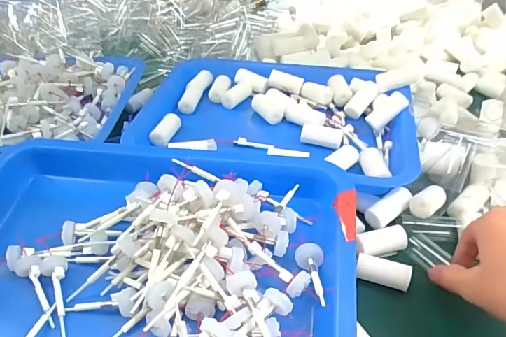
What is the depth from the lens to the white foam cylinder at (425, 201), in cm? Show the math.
Opposite edges: (411, 213), (445, 191)
Physical size parallel to the image plane ≈ 3.5 cm
Size in pixels = √((445 - 411)² + (213 - 191)²) = 40 px
Focal length ≈ 410 px
Depth = focal length · physical size / size in pixels = 410 · 3.5 / 40 = 35.9 cm
